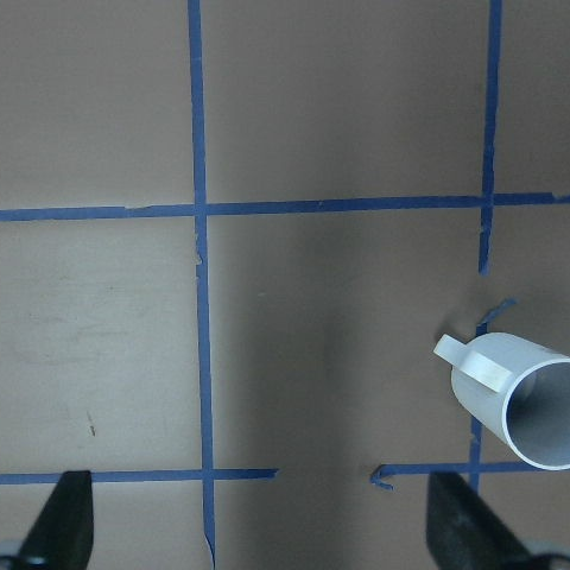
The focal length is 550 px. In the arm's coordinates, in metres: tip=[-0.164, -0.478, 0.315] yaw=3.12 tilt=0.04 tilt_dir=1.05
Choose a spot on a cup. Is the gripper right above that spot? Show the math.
Cup: at (527, 392)
Going straight down, the gripper lands at: (235, 301)
Offset right in the image ~ 0.254 m
Offset up in the image ~ -0.081 m
Image right, in the arm's axes = (cos(yaw), sin(yaw)) = (cos(3.12), sin(3.12)) = (-1.000, 0.022)
Image up, in the arm's axes = (-sin(yaw), cos(yaw)) = (-0.022, -1.000)
Move = offset right * image right + offset up * image up = 0.254 * (-1.000, 0.022) + (-0.081) * (-0.022, -1.000) = (-0.252, 0.087) m
Goal = tip + move = (-0.164, -0.478) + (-0.252, 0.087) = (-0.416, -0.391) m
Distance to move = sqrt((-0.252)**2 + 0.087**2) = 0.267 m
Lined up (within 0.02 m)? 0.267 >= 0.02, so no
